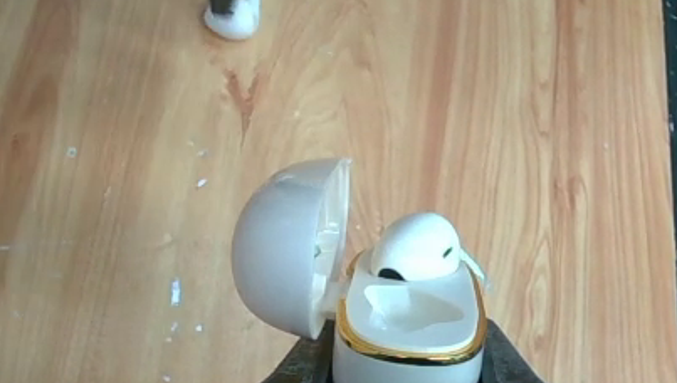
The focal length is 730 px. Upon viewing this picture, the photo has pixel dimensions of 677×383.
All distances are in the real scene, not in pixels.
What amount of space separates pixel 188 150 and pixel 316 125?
0.05 meters

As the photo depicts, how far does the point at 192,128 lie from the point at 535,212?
14.0 cm

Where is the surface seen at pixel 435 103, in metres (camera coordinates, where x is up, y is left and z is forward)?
(0.035, -0.040, 0.296)

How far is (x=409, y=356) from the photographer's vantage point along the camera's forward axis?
0.10m

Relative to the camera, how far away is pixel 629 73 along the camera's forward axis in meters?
0.35

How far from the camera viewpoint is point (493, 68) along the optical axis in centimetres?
31.4

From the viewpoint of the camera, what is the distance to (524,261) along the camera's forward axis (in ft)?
0.93

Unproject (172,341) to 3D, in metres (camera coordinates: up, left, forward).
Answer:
(-0.046, 0.050, 0.226)

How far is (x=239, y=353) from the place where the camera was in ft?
0.76

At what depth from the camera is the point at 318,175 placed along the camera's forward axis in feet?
0.38

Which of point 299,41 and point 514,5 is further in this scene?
point 514,5

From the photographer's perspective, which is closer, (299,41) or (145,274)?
(145,274)

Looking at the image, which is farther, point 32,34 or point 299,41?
point 299,41

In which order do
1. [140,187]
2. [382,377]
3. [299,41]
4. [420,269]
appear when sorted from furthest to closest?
[299,41] → [140,187] → [420,269] → [382,377]

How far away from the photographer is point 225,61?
0.27 meters

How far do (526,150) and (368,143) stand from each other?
0.241ft

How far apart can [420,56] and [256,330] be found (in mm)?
134

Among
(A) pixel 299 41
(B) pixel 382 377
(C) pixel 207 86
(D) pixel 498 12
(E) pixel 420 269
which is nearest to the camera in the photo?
(B) pixel 382 377

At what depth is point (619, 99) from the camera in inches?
13.25

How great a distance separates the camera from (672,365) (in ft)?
0.96

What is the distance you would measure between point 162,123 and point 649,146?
221 millimetres

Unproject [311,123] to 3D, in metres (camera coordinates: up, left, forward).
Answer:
(0.025, 0.009, 0.272)
